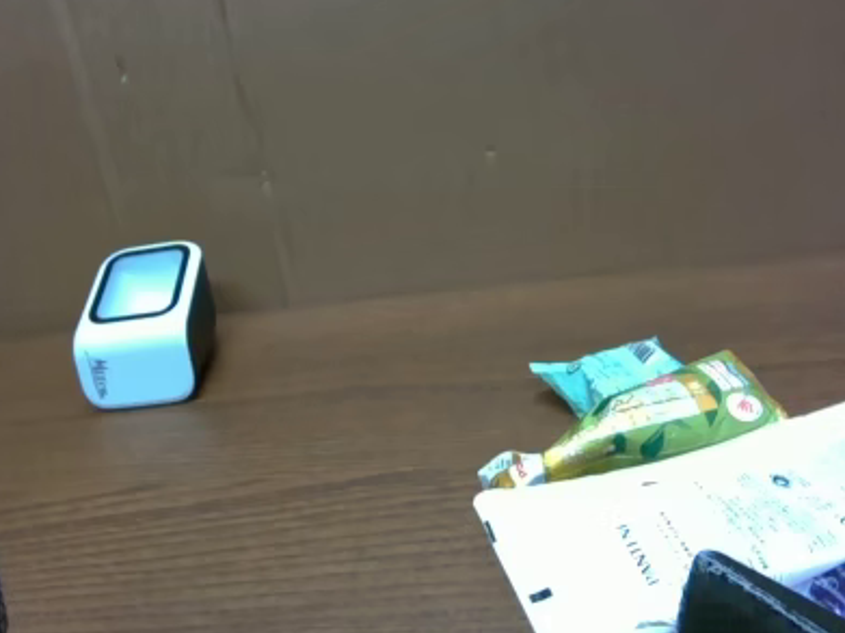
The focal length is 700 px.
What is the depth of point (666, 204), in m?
0.57
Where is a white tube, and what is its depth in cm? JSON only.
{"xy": [776, 497], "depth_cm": 23.6}
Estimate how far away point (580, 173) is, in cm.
56.7
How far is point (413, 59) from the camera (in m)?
0.55
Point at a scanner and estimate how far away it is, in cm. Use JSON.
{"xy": [145, 327], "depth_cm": 50.9}
